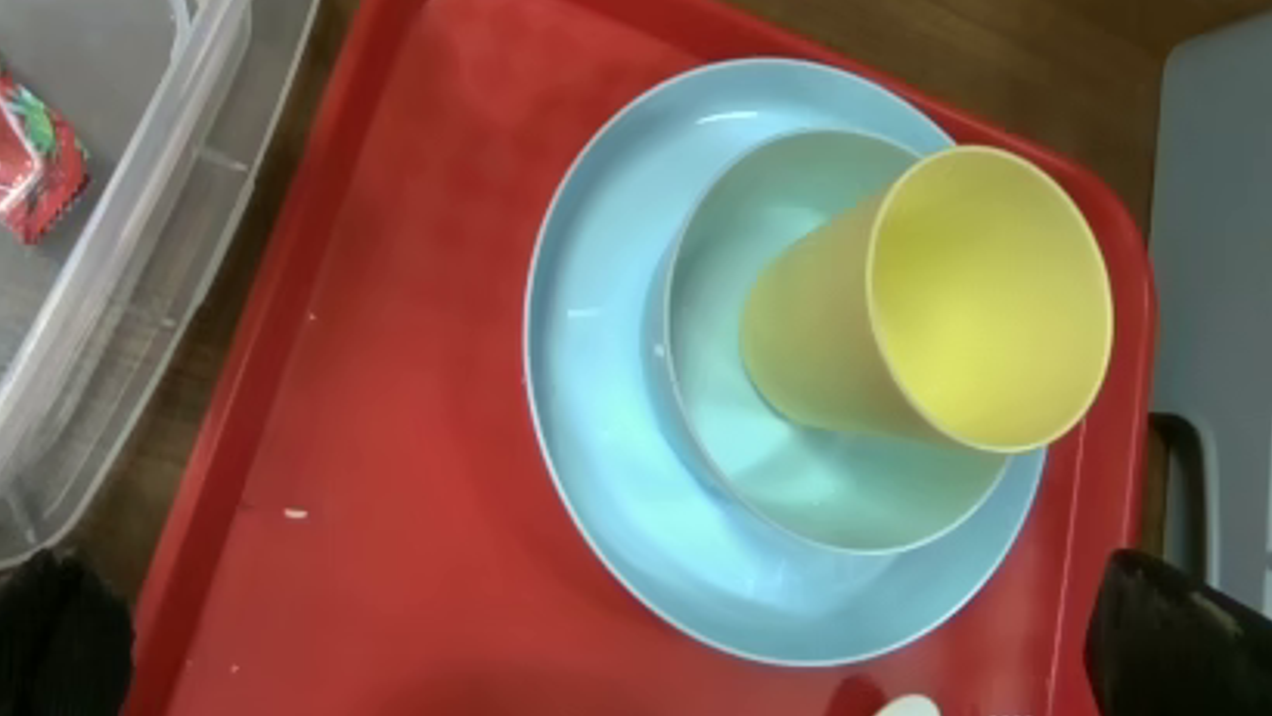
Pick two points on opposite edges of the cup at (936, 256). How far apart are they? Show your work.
Real span ≈ 7.2 cm
Edges: (912, 437), (951, 151)
Apparent span = √((951 - 912)² + (437 - 151)²) = 289 px
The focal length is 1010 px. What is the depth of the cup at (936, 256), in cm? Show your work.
Distance from the camera = focal length × real span / apparent span = 1010 × 7.2 / 289 = 25.2 cm
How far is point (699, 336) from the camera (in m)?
0.311
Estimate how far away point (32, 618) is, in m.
0.081
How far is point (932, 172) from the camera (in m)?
0.250
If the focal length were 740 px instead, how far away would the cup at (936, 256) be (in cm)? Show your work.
Distance from the camera = focal length × real span / apparent span = 740 × 7.2 / 289 = 18.4 cm
